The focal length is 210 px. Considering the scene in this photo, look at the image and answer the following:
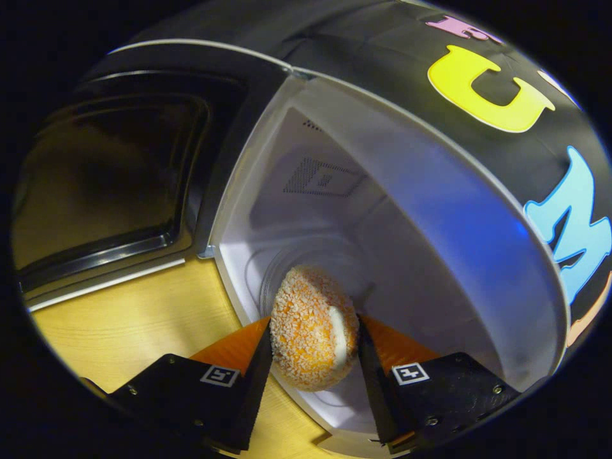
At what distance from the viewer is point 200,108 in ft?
0.31

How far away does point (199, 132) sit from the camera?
0.366ft

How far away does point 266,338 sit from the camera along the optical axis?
104 millimetres

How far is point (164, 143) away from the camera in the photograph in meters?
0.10

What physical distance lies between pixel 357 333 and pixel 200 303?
0.17 meters

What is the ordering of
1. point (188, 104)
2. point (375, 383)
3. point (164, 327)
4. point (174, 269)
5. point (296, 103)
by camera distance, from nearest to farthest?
point (375, 383) < point (188, 104) < point (296, 103) < point (164, 327) < point (174, 269)

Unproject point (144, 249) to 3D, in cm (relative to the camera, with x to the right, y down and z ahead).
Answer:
(-15.9, 2.1, 15.3)

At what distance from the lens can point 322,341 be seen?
0.10m

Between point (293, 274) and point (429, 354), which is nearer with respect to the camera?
point (429, 354)

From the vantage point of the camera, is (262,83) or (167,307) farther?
(167,307)

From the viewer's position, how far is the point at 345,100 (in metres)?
0.09

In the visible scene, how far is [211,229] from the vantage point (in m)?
0.20

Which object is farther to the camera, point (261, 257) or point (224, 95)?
point (261, 257)

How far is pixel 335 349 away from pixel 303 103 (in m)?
0.17

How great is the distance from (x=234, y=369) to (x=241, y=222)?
0.530 ft

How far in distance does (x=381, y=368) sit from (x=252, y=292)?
0.16m

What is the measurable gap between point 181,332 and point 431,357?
213 millimetres

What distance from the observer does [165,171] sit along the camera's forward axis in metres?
0.12

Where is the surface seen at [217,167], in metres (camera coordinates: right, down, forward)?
(-0.071, -0.056, 0.145)

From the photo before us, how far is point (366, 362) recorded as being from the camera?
8.4 centimetres

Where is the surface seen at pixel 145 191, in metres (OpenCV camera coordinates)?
(-0.129, -0.035, 0.123)

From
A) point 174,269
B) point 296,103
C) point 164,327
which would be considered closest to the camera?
point 296,103

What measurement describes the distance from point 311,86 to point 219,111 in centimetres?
6.2
